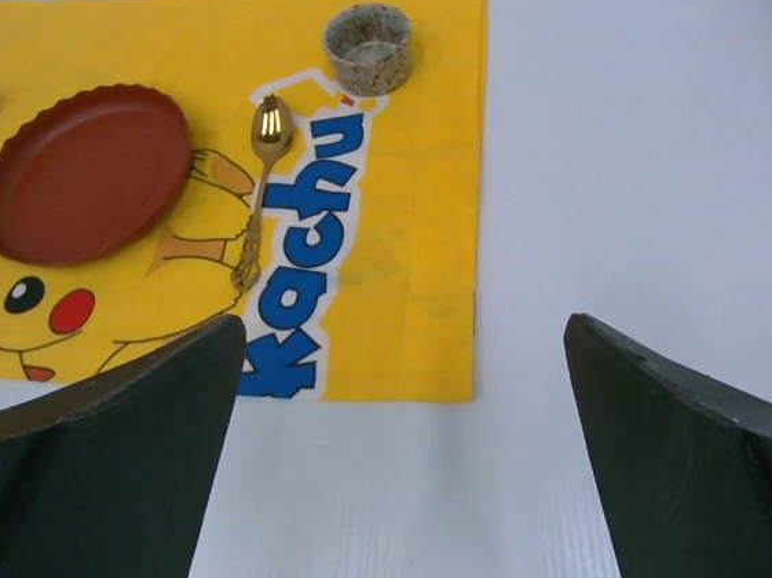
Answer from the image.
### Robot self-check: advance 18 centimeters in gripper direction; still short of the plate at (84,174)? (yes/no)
Yes.

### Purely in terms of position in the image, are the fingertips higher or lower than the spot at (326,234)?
Lower.

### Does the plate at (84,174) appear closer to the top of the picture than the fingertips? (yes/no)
Yes.

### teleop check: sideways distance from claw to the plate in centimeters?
Left: 26.5 centimeters.

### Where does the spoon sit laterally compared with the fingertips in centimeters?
Left: 11.5 centimeters.

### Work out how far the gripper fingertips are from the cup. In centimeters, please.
Approx. 37.0 centimeters.

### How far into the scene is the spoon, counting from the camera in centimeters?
Approx. 40.9 centimeters.

